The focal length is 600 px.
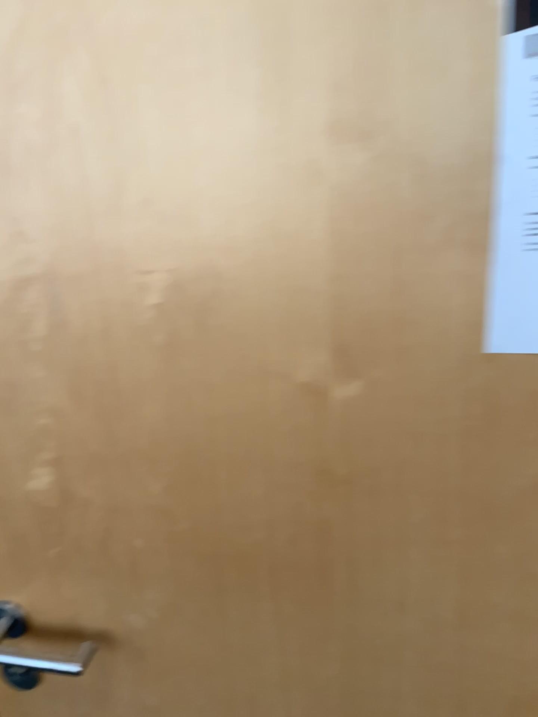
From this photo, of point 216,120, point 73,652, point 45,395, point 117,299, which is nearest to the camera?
point 216,120

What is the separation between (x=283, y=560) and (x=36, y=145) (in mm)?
496

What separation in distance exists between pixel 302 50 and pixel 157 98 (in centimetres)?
13

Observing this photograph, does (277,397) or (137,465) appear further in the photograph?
(137,465)

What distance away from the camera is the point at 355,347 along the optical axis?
22.6 inches

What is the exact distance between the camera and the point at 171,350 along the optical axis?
2.01 ft

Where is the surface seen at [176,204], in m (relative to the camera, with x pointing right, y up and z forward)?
(-0.08, 0.14, 0.56)

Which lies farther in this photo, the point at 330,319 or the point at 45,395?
the point at 45,395

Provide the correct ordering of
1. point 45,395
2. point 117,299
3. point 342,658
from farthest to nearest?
1. point 342,658
2. point 45,395
3. point 117,299

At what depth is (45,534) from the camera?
716 millimetres

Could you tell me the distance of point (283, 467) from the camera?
2.07ft

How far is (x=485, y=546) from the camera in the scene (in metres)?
0.62

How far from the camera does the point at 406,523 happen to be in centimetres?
62

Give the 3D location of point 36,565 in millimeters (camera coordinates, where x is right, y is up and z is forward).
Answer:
(-281, -262, 734)

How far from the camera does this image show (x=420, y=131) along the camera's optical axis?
50 centimetres

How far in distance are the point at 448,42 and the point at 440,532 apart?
1.50 ft

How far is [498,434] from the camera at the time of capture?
1.88ft

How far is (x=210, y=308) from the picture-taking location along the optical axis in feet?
1.94

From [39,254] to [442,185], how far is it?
0.39m

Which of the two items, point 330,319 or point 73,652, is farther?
point 73,652

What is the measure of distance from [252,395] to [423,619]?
31 cm

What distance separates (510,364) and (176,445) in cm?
34

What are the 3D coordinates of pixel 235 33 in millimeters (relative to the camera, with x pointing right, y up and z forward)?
(-27, 266, 506)
